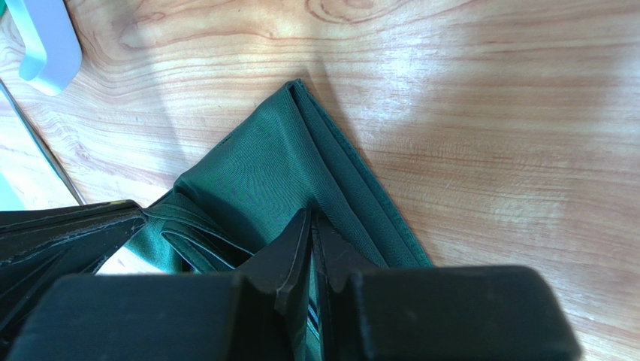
[INFO] measured depth of the spot at <581, 87>: 8 cm
[INFO] measured depth of the spot at <278, 223>: 17 cm
[INFO] measured depth of the spot at <503, 122>: 9 cm
[INFO] measured depth of the spot at <205, 196>: 18 cm
[INFO] measured depth of the spot at <253, 116>: 14 cm
[INFO] measured depth of the spot at <279, 38>: 12 cm
[INFO] dist the spot at <400, 250> to the spot at <503, 122>: 6 cm
[INFO] the spot at <400, 250> distance to camera: 13 cm
